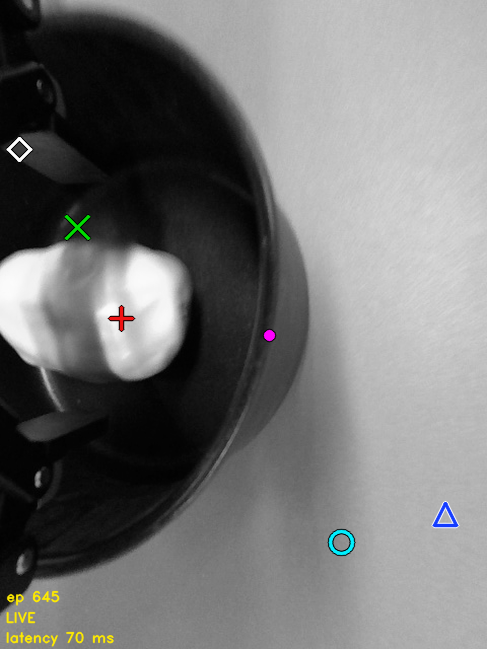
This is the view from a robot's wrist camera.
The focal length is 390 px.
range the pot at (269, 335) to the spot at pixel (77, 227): 16cm
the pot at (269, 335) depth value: 10cm
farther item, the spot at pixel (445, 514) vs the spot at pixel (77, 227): the spot at pixel (77, 227)
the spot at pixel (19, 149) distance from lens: 12cm
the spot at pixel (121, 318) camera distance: 15cm
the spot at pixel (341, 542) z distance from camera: 16cm
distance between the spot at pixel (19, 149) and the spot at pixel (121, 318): 6cm
